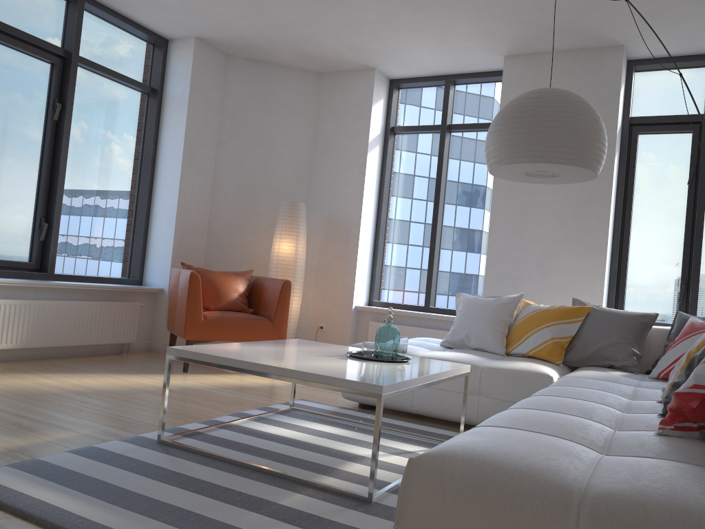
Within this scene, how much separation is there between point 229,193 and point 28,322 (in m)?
2.32

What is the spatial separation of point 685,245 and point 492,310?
206 centimetres

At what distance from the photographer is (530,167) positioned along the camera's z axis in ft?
9.84

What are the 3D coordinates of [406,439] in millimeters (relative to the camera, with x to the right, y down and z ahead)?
(288, 933, 3250)

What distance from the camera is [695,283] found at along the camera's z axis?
499 centimetres

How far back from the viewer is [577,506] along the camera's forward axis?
130cm

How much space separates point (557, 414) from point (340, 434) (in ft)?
4.59

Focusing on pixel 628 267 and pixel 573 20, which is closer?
pixel 573 20

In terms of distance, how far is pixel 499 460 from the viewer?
145 cm

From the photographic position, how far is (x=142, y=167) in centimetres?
590

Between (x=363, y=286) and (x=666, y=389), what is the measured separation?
3833 mm

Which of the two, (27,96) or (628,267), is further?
(628,267)

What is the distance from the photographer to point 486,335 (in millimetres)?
4179

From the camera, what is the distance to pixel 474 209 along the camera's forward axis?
605 centimetres

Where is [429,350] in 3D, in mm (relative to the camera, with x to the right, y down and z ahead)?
(499, 562, 3972)

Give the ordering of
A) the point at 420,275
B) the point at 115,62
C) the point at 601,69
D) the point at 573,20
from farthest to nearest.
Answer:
the point at 420,275 → the point at 115,62 → the point at 601,69 → the point at 573,20

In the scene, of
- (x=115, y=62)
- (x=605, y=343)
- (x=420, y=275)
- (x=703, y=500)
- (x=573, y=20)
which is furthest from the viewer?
(x=420, y=275)

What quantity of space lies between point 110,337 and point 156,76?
255cm

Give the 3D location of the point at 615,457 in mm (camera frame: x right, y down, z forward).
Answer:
(715, 524, 1661)

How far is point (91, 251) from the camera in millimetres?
5482

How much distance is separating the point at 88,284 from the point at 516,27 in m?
4.07

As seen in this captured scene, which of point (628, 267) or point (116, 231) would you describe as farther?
point (116, 231)

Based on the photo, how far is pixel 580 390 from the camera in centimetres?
274
